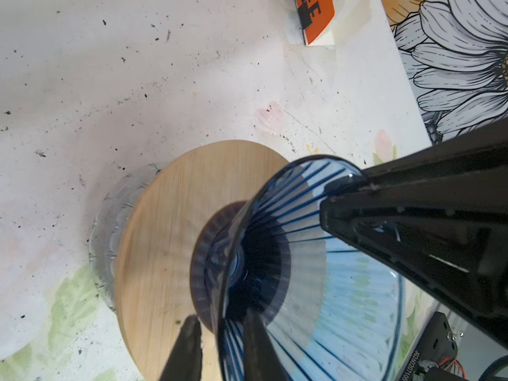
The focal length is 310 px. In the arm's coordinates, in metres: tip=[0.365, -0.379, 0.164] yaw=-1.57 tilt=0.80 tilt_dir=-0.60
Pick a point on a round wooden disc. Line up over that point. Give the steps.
Round wooden disc: at (220, 174)
Where the gripper would land: (217, 333)
Offset right in the picture ≈ 0.024 m
Offset up in the picture ≈ 0.053 m
Picture right, in the arm's axes = (cos(yaw), sin(yaw)) = (cos(-1.57), sin(-1.57)) = (0.001, -1.000)
Picture up, in the arm's axes = (-sin(yaw), cos(yaw)) = (1.000, 0.001)
Move = offset right * picture right + offset up * picture up = 0.024 * (0.001, -1.000) + 0.053 * (1.000, 0.001) = (0.053, -0.024) m
Target = tip + move = (0.365, -0.379) + (0.053, -0.024) = (0.418, -0.403) m
Length of the move = sqrt(0.053^2 + (-0.024)^2) = 0.058 m
Already lined up (within 0.02 m)? 0.058 >= 0.02, so no
